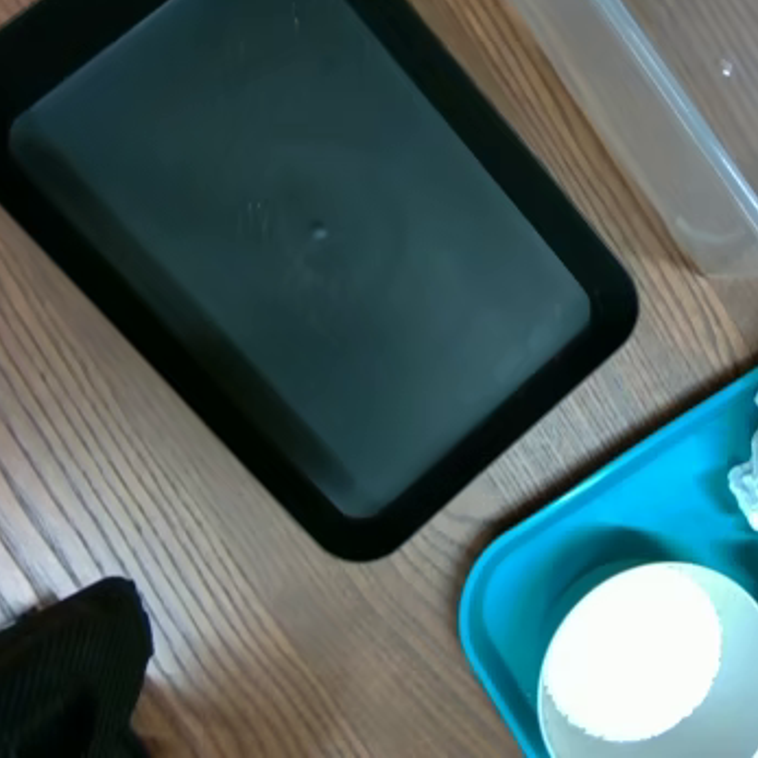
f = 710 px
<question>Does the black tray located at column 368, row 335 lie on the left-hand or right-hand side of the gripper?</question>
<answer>Left</answer>
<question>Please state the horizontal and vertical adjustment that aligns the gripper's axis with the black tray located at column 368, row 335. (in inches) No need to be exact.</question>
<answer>Left: 2 in / down: 3 in</answer>
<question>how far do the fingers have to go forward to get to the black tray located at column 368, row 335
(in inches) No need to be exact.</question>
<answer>10 in</answer>
